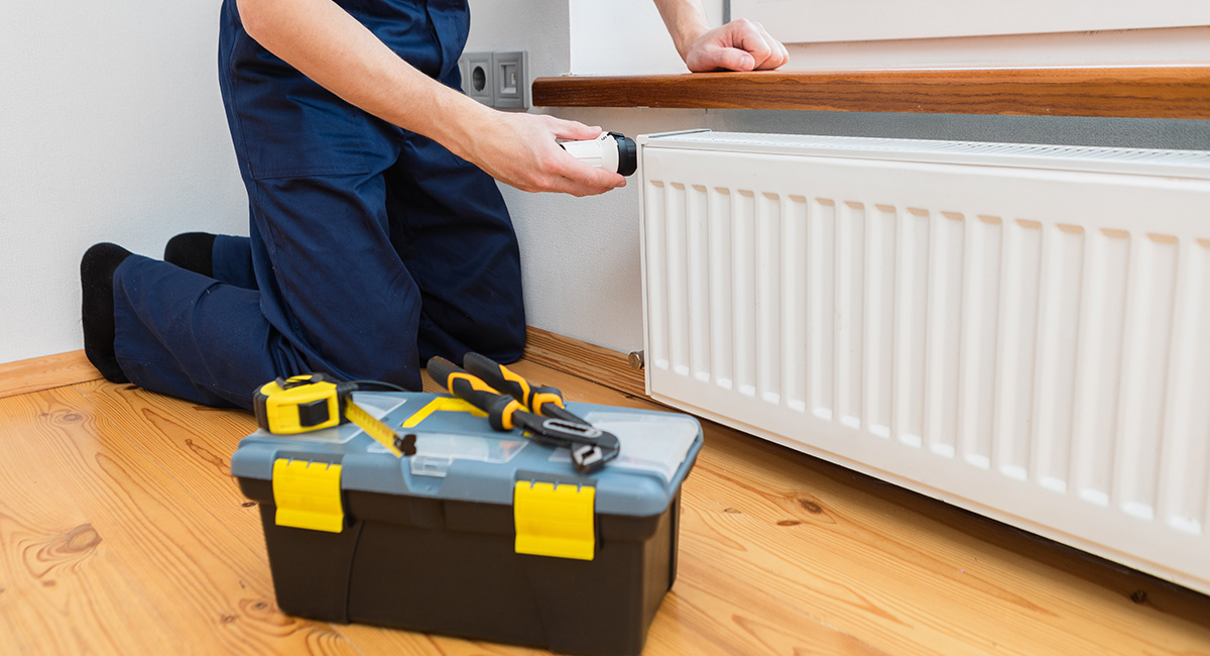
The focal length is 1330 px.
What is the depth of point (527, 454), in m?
1.16
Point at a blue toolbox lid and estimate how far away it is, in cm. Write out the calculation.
Position in the image: (485, 454)
Endpoints: (242, 447), (692, 461)
Span in pixels = sqrt((692 - 242)**2 + (461 - 447)**2) = 450 px
True span ~ 39.6 cm
Distance = focal length * true span / span in pixels = 1330 * 39.6 / 450 = 117.0 cm
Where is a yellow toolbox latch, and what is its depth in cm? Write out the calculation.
Position in the image: (555, 520)
Endpoints: (513, 499), (595, 540)
Span in pixels = sqrt((595 - 513)**2 + (540 - 499)**2) = 92 px
True span ~ 7.8 cm
Distance = focal length * true span / span in pixels = 1330 * 7.8 / 92 = 112.8 cm
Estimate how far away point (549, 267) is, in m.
2.04
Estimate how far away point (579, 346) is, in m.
1.99
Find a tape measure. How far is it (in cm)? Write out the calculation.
Position in the image: (321, 411)
Endpoints: (254, 393), (415, 436)
Span in pixels = sqrt((415 - 254)**2 + (436 - 393)**2) = 167 px
True span ~ 15.3 cm
Distance = focal length * true span / span in pixels = 1330 * 15.3 / 167 = 121.9 cm
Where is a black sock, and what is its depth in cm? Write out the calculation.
Position in the image: (101, 308)
Endpoints: (99, 243), (105, 378)
Span in pixels = sqrt((105 - 99)**2 + (378 - 243)**2) = 135 px
True span ~ 19.5 cm
Distance = focal length * true span / span in pixels = 1330 * 19.5 / 135 = 192.1 cm
